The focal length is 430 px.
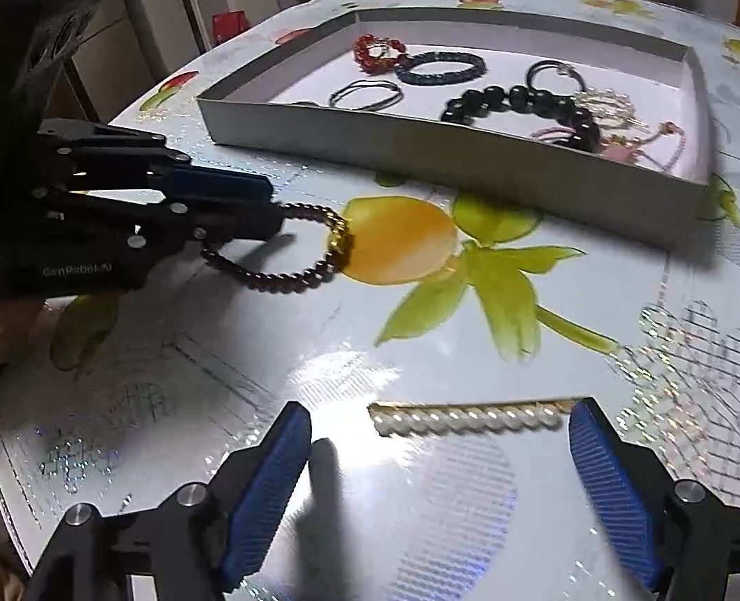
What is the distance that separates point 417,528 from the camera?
10.7 centimetres

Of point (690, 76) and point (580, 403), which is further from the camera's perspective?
point (690, 76)

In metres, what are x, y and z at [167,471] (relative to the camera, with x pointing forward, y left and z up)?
(0.133, 0.075, -0.060)

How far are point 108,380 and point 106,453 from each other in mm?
36

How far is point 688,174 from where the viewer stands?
0.496 feet

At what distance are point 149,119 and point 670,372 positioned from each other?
1.515 feet

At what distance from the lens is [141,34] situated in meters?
2.592

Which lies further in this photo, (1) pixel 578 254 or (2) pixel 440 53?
(2) pixel 440 53

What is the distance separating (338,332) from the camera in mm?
156

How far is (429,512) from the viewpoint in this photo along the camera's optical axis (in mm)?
110

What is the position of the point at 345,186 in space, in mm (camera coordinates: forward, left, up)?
(212, 13, 57)

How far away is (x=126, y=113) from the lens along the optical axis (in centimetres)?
41.0

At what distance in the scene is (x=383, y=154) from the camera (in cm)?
19.8

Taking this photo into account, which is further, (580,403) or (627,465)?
(580,403)

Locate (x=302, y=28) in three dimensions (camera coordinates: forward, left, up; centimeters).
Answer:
(45.5, 9.7, 33.7)

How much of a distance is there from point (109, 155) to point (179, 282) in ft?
0.233

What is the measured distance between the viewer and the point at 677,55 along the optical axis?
0.208 metres

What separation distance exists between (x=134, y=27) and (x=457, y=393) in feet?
12.478

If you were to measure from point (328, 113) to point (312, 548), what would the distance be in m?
0.183

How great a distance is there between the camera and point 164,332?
175 millimetres

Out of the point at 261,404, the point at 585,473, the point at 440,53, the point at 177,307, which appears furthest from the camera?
the point at 440,53

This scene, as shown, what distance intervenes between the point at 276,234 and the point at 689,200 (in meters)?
0.177

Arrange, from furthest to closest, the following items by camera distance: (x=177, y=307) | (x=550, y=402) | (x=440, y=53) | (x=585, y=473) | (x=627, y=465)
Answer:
(x=440, y=53) → (x=177, y=307) → (x=550, y=402) → (x=585, y=473) → (x=627, y=465)
